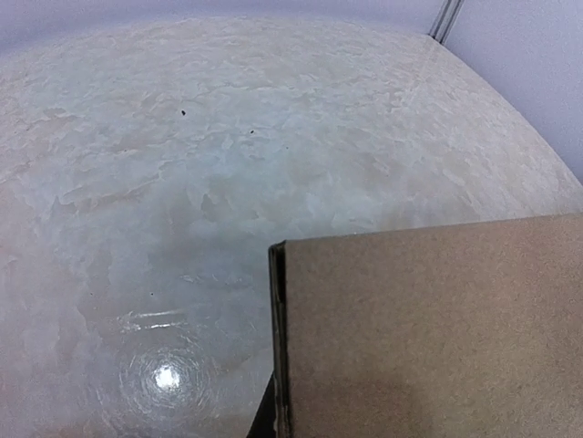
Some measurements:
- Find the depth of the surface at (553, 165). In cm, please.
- 36.6 cm.
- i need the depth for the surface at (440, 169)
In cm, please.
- 28.2 cm.
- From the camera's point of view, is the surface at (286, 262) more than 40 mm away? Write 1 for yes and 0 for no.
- 1
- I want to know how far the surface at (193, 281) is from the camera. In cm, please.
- 17.4 cm.
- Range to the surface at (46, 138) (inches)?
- 8.4 in.
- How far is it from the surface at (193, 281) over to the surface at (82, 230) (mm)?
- 83 mm.
